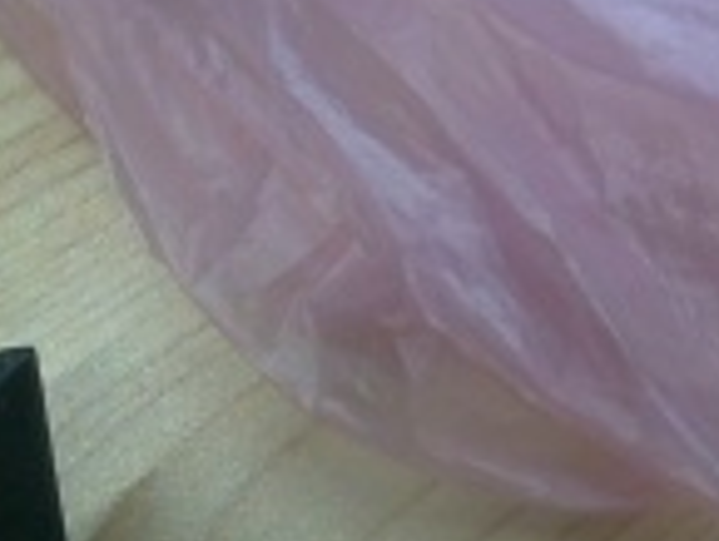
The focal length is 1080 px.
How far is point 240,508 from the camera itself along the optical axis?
10.1 cm

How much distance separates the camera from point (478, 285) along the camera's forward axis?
94 mm

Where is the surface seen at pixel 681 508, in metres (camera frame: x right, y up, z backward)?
(0.027, -0.020, -0.085)

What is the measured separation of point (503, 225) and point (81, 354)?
45mm

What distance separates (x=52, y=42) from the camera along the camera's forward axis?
0.12m

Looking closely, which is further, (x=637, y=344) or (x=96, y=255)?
(x=96, y=255)

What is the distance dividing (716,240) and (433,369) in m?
0.03

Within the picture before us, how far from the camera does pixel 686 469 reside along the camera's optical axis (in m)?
0.08

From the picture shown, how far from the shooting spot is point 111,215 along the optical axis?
113 mm

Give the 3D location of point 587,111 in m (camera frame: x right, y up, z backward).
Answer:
(0.021, 0.015, -0.100)

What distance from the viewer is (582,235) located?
9.5cm

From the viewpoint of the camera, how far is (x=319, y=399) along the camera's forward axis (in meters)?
0.10

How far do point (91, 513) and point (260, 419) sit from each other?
18mm

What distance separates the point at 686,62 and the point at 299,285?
41mm

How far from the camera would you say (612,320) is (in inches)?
3.57

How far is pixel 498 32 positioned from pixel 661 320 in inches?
1.31

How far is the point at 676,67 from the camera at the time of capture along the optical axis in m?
0.10

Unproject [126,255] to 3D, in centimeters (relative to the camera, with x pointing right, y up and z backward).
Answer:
(-2.3, 0.1, -11.1)

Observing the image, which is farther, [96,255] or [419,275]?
[96,255]

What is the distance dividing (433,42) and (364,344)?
0.104ft
